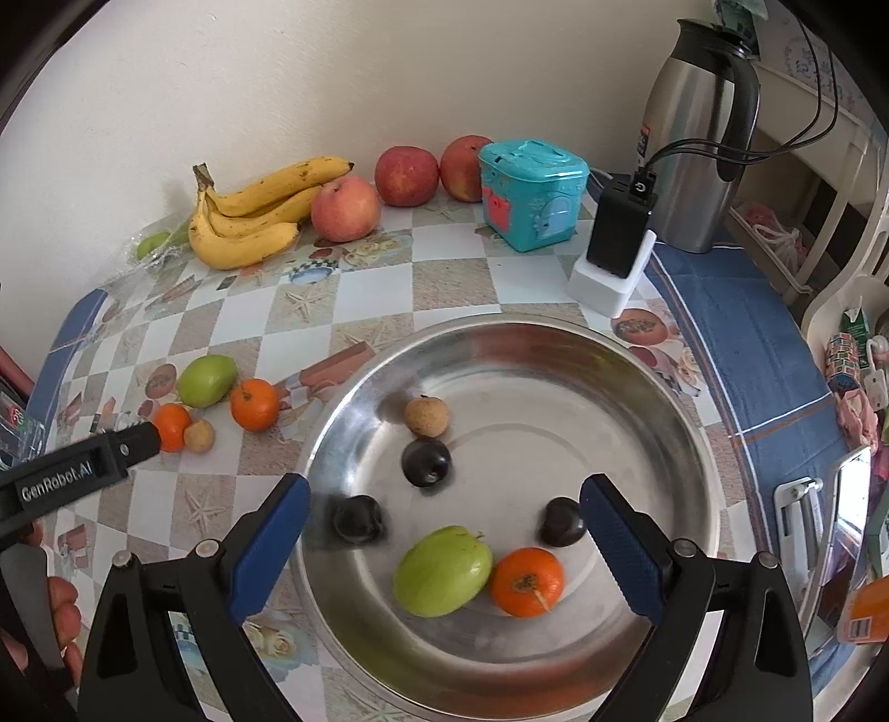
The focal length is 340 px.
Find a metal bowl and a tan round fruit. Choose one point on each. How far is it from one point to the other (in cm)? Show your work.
Metal bowl: at (550, 404), depth ≈ 21.0 cm
Tan round fruit: at (427, 417), depth ≈ 19.1 cm
Offset in the image plane ≈ 7.8 cm
Depth offset = 21.0 - 19.1 = 1.9 cm
Distance = √(offset in the image plane² + depth offset²) = √(7.8² + 1.9²) = 8.0 cm
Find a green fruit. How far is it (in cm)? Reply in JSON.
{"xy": [445, 567], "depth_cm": 13.6}
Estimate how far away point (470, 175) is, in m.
0.311
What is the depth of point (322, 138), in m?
0.335
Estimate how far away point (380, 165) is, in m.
0.316
